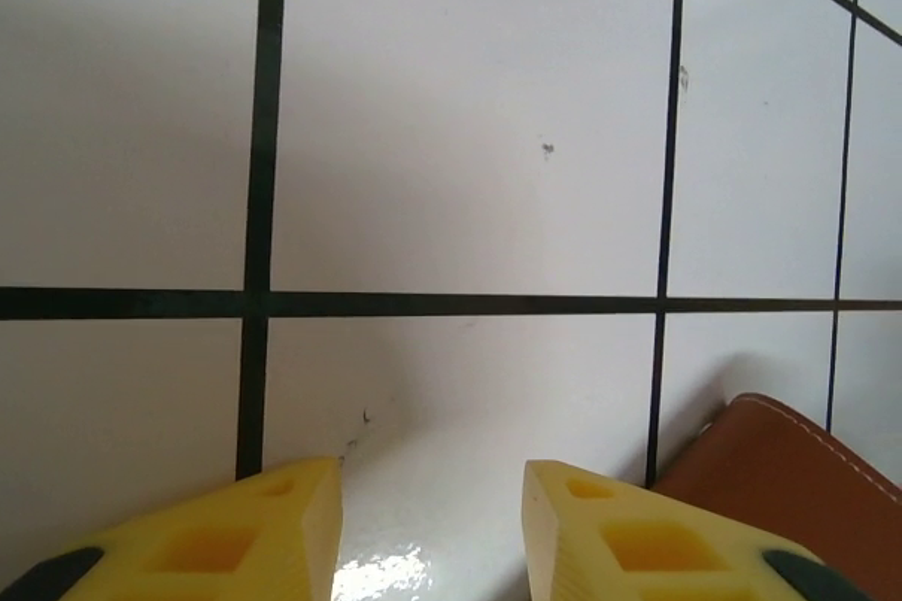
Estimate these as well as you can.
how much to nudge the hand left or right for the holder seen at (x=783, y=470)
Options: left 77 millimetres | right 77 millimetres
right 77 millimetres
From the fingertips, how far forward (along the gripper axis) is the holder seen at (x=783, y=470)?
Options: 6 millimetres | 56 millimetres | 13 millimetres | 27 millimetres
27 millimetres
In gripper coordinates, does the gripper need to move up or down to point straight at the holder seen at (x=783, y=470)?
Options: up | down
down
